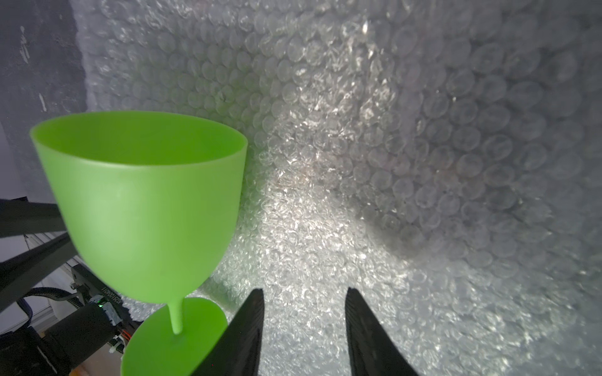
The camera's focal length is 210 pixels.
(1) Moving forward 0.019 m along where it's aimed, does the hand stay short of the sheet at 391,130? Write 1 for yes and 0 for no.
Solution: 1
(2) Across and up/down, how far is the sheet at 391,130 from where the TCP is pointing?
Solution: Right 0.043 m and up 0.063 m
